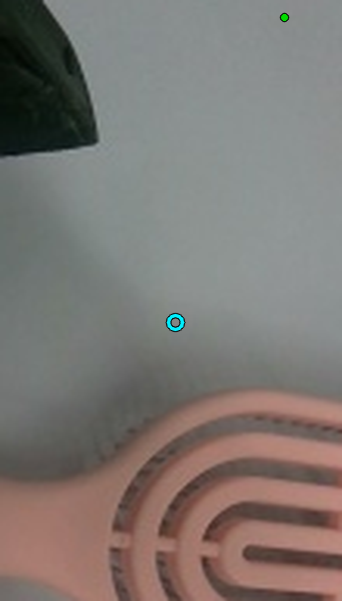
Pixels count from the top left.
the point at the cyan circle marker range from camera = 18.6 cm
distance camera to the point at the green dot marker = 22.8 cm
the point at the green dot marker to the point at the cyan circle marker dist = 10.4 cm
